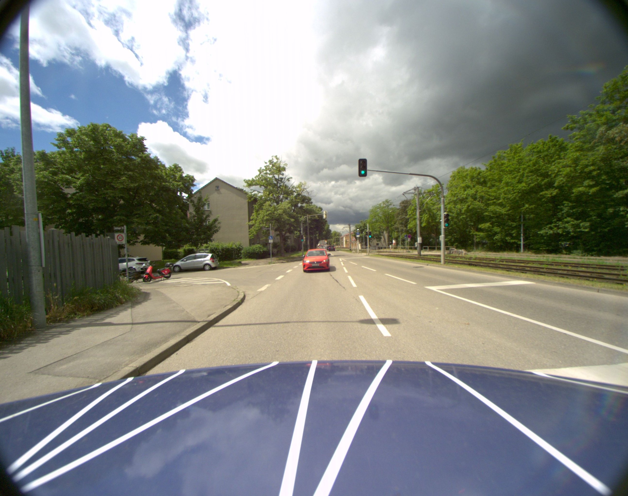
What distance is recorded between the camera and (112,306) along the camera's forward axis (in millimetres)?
5742

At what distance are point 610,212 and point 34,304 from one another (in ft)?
101

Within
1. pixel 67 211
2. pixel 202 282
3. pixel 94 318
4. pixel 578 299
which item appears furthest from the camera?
pixel 67 211

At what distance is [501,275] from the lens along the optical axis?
1002cm

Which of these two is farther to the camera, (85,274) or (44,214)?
(44,214)

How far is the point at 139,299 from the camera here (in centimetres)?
745

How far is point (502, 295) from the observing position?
674cm

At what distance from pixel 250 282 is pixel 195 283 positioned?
3590 mm

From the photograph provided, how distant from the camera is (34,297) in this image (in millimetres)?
4122

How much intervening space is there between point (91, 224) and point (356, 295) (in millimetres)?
28814

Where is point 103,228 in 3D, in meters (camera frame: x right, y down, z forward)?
(-19.26, -1.97, 20.09)

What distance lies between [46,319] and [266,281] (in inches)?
308

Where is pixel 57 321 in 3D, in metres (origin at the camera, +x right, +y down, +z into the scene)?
(-5.37, 1.47, 4.59)

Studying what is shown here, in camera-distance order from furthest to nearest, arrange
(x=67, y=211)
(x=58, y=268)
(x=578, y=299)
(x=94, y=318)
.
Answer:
(x=67, y=211) → (x=578, y=299) → (x=94, y=318) → (x=58, y=268)

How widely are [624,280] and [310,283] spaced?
11785 mm

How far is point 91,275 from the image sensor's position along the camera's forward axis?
19.2 feet

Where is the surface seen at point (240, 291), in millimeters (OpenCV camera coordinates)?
(-3178, 1743, 9406)

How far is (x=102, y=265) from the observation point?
6.29 m

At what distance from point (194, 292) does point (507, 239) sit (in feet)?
106

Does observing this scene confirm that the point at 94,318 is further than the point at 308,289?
No

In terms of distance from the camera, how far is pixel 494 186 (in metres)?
33.0

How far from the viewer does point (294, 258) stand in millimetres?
29338
